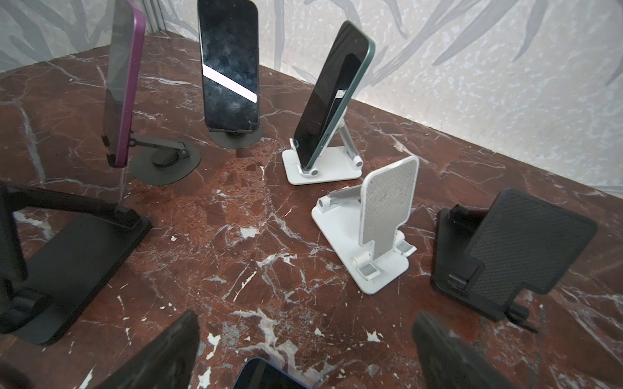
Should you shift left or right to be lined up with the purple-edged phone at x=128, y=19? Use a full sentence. To reach the purple-edged phone at x=128, y=19, the hand has to go left.
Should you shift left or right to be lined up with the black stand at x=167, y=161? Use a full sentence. To reach the black stand at x=167, y=161, the hand has to go left.
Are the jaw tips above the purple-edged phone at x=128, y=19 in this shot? No.
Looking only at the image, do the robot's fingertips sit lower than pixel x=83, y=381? No.
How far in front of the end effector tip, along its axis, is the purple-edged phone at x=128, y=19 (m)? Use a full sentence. The fingertips would come level with the purple-edged phone at x=128, y=19 after a forward move of 0.165 m.
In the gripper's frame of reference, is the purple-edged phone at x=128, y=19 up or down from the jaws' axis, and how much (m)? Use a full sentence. The up/down move of the end effector in its own frame that lines it up with the purple-edged phone at x=128, y=19 is 0.130 m up.
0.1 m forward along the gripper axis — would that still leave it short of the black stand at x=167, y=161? Yes.
